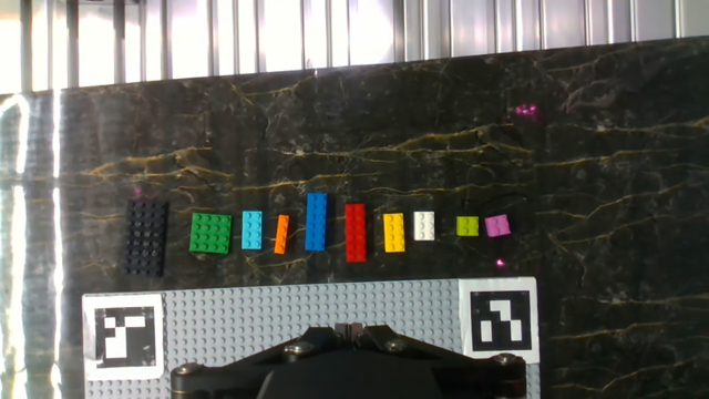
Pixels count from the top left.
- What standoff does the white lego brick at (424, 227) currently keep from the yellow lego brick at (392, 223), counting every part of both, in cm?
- 0.9 centimetres
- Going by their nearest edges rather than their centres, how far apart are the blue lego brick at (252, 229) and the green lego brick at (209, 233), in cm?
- 0.9 centimetres
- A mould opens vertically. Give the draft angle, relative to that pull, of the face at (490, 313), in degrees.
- 89°
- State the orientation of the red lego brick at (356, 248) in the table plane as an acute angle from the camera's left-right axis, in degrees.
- 90°
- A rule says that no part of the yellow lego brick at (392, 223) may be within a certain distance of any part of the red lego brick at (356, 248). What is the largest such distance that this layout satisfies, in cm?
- 1.5 centimetres
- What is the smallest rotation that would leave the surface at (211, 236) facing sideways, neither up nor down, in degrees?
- 88°
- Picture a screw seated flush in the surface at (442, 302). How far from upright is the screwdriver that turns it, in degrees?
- 1°
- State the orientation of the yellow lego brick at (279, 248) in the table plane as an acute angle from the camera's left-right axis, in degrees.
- 83°
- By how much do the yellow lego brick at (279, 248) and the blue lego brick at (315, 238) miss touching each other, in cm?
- 1.4 centimetres
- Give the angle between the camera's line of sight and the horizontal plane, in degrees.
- 89°
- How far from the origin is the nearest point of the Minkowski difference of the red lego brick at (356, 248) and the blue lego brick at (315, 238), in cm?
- 1.6 centimetres
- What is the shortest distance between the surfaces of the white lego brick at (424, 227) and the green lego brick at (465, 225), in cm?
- 1.9 centimetres
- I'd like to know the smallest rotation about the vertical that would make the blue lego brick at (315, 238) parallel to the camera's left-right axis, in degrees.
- 86°
